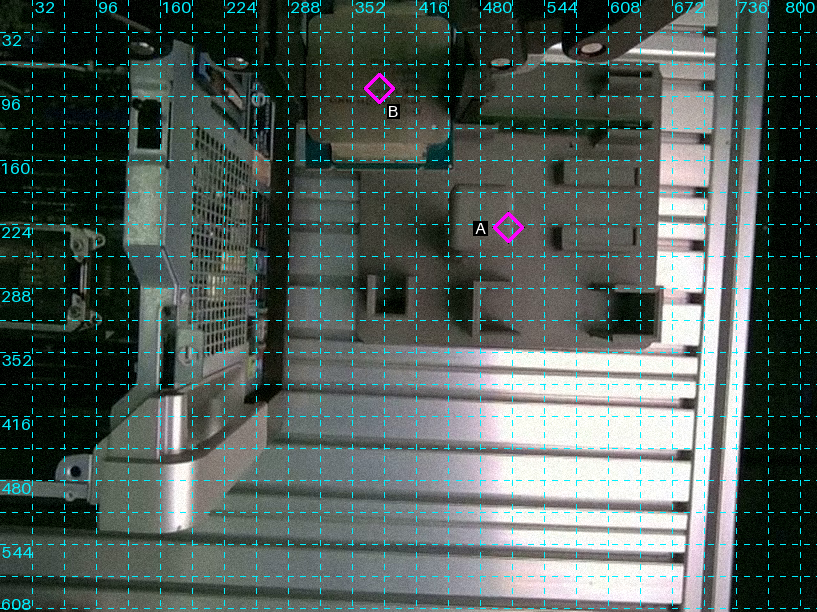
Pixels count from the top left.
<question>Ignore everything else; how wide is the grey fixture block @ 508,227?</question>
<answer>Roughly 2.9 cm.</answer>
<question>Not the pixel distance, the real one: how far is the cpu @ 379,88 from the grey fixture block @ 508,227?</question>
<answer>Roughly 10.1 cm.</answer>
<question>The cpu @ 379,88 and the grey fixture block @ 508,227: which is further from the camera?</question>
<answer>The grey fixture block.</answer>
